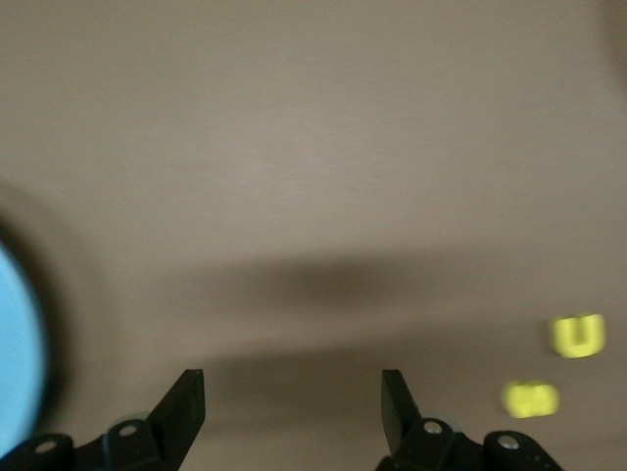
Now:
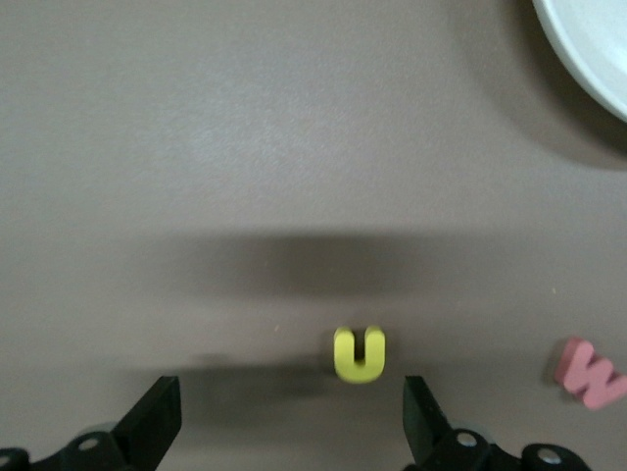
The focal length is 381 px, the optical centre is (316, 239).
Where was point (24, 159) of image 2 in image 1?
[307, 214]
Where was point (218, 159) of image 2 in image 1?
[453, 196]
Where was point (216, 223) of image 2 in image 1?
[454, 245]
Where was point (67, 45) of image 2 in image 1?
[334, 126]
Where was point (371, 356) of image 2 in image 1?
[590, 335]
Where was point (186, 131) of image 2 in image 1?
[427, 178]
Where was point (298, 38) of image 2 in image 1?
[503, 98]
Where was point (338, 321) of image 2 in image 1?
[555, 310]
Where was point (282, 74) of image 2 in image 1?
[494, 126]
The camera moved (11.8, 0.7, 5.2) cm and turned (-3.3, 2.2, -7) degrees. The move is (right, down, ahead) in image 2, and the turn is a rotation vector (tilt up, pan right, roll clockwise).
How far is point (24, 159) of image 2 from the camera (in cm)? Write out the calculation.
In image 1: (307, 214)
Lens distortion: small
Corrected for the turn = (307, 214) rotated by (3.3, -2.2, 7) degrees = (297, 190)
Parallax in x = 297 - 24 = 273 px
Pixels from centre = 297 - 316 = -19 px
Depth = (focal length · move right - pixels from centre · move ahead) / parallax = (381 · 11.8 - (-19) · 5.2) / 273 = (4495.8 - (-98.8)) / 273 = 4594.6 / 273 = 16.8 cm
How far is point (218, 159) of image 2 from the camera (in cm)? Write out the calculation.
In image 1: (453, 196)
Lens distortion: small
Corrected for the turn = (453, 196) rotated by (3.3, -2.2, 7) degrees = (443, 190)
Parallax in x = 443 - 218 = 225 px
Pixels from centre = 443 - 316 = 127 px
Depth = (focal length · move right - pixels from centre · move ahead) / parallax = (381 · 11.8 - 127 · 5.2) / 225 = (4495.8 - 660.4) / 225 = 3835.4 / 225 = 17.0 cm
